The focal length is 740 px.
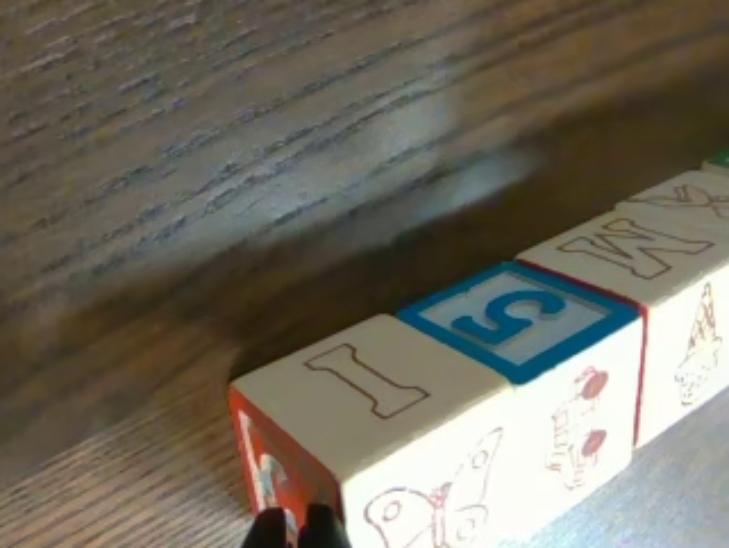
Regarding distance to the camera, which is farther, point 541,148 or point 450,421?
point 541,148

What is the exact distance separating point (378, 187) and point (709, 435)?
157mm

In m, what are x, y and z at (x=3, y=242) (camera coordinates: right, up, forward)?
(-0.044, 0.004, 0.086)

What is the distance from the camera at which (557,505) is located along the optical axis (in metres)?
0.121

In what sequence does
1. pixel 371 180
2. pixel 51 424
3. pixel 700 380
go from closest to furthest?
pixel 51 424
pixel 371 180
pixel 700 380

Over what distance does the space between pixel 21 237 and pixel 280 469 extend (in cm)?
4.8

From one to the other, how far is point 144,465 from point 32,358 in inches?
0.99

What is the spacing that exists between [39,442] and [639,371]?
93 mm

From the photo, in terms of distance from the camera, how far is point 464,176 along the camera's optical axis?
0.426 ft

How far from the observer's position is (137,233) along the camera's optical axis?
96 millimetres

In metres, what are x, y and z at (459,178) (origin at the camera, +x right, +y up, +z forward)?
(0.016, 0.016, 0.129)

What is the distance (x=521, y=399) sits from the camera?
4.20 inches

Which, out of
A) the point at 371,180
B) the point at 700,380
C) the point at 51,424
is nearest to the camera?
the point at 51,424

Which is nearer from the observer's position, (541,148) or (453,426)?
(453,426)

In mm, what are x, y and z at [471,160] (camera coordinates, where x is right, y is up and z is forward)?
(18, 20, 130)

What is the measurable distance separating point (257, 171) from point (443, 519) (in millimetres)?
55

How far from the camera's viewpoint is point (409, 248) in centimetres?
12.7

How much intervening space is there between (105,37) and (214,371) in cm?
5.0

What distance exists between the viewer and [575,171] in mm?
148

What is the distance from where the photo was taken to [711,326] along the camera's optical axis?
136 mm

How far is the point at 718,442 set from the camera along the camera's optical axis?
0.755 ft

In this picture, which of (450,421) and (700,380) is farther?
(700,380)

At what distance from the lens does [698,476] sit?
22.9 centimetres
